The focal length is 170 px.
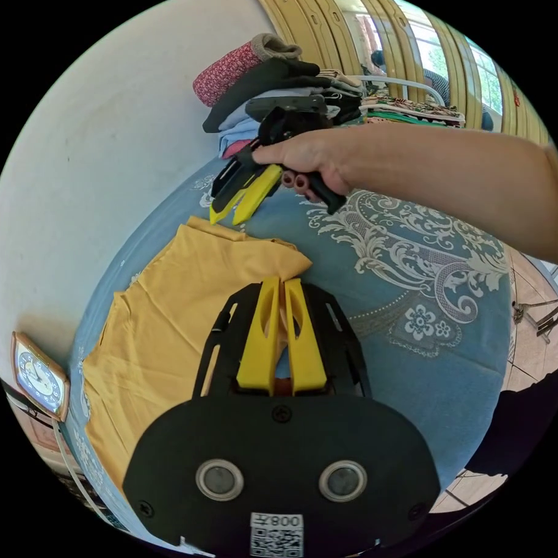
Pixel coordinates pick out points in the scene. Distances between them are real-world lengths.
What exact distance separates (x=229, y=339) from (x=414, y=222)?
29.4 centimetres

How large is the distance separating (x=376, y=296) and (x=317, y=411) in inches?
6.53

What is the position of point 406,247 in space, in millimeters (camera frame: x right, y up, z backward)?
(175, 45, -194)

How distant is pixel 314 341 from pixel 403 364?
0.136m

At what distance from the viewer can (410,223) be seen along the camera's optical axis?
0.210m

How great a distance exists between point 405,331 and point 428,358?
1.65 inches

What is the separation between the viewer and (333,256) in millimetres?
217

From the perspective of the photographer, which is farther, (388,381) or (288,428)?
(388,381)

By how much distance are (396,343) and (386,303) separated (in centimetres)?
4.6

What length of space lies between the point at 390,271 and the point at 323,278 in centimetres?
8.7

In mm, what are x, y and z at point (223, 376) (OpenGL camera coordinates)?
(-23, -40, -61)

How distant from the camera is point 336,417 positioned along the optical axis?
4.3 centimetres

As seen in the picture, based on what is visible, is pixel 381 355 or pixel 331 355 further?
pixel 381 355

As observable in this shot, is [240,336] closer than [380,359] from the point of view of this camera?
Yes

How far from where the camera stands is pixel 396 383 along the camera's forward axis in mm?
126

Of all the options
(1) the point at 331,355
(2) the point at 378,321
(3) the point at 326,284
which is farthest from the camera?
(3) the point at 326,284

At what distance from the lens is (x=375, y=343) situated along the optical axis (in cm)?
15.2

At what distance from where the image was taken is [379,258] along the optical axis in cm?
19.8

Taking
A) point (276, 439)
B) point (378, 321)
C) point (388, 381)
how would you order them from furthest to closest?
point (378, 321)
point (388, 381)
point (276, 439)

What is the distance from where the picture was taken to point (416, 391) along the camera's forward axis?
11.4 centimetres

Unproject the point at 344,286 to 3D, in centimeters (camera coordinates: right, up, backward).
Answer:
(7.6, -0.8, -19.2)

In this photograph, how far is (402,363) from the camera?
5.27 inches

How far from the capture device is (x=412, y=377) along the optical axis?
0.403ft
